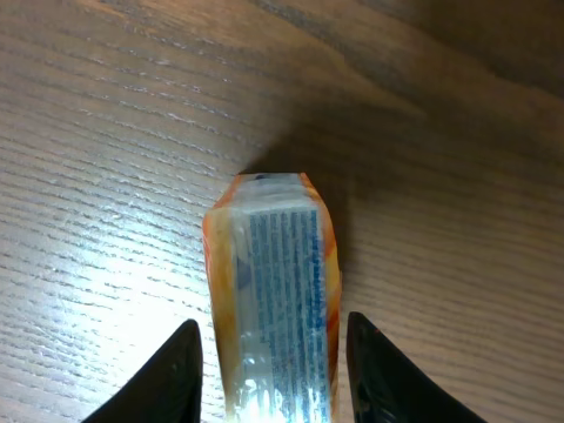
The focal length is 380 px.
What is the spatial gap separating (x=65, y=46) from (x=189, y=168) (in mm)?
55

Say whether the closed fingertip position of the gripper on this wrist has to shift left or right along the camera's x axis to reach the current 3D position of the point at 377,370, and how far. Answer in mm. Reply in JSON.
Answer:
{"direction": "right", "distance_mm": 22}

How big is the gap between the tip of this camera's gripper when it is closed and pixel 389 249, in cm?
6.4

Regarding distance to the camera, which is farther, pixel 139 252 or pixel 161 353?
pixel 139 252

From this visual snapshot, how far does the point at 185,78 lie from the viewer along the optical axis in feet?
0.40

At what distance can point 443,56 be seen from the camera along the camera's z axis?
0.410 ft

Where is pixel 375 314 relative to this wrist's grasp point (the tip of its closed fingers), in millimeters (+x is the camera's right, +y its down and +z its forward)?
(39, 4, 48)

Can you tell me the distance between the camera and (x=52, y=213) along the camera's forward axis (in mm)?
128

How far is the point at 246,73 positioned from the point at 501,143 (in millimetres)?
89

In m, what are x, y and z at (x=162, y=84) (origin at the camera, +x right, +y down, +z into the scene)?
(-0.039, -0.041, 0.122)

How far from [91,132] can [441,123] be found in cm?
11.7

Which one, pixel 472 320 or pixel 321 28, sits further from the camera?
pixel 472 320

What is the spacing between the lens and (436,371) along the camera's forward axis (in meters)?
0.15

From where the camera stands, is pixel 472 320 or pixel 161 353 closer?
pixel 161 353

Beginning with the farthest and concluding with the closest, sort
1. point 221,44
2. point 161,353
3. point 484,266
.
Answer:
point 484,266 > point 221,44 > point 161,353

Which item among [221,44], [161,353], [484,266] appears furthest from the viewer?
[484,266]

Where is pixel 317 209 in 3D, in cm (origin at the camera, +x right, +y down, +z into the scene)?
(0.7, 0.0, 7.9)

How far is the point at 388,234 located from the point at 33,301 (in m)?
0.13

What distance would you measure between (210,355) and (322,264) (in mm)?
85

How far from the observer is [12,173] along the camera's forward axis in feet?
0.41

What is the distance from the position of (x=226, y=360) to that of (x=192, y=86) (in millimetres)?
85

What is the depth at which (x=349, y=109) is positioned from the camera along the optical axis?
0.416 feet

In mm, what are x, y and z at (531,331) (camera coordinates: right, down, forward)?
(94, 46, 148)

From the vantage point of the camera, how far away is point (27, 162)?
124mm

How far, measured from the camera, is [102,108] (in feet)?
0.40

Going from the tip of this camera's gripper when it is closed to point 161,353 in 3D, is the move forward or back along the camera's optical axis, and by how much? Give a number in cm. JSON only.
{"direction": "back", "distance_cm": 2.0}

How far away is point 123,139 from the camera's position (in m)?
0.12
